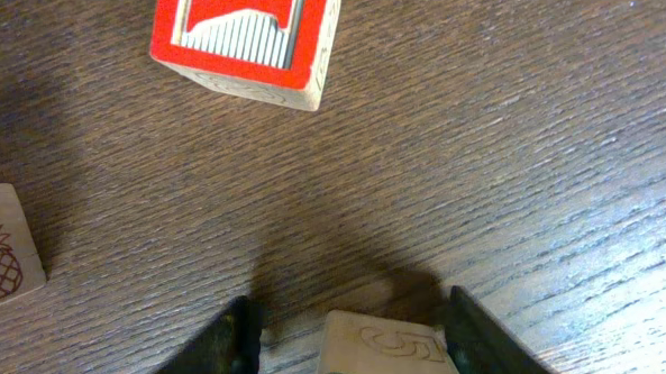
1. the camera and the surface at [399, 227] less than 5 cm apart?
A. Yes
B. No
B. No
2. Distance of the surface at [44, 319] from the lens?
A. 36.4 cm
B. 10.5 cm
C. 19.5 cm
B. 10.5 cm
3. depth of the surface at [638, 118]
A. 9.4 cm
B. 19.0 cm
A. 9.4 cm
4. How far away from the viewer does the surface at [300, 257] sit?
A. 10.0 cm
B. 7.0 cm
A. 10.0 cm
